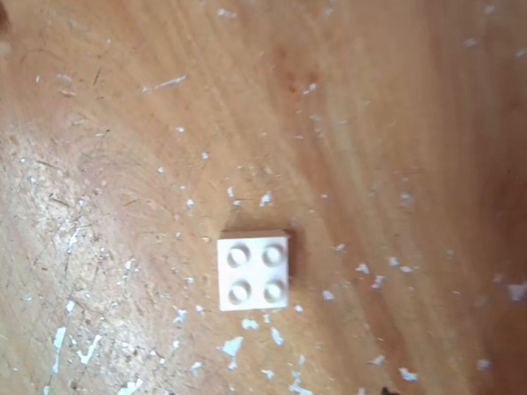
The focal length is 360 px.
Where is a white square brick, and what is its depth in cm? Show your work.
Location: (252, 253)
Edges: (251, 232), (255, 308)
Span in pixels = √((255 - 251)² + (308 - 232)²) = 76 px
Actual span ≈ 3.4 cm
Distance = focal length · actual span / span in pixels = 360 · 3.4 / 76 = 16.1 cm
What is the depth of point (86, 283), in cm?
17.8
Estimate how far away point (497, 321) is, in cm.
20.2
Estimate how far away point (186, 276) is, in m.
0.182
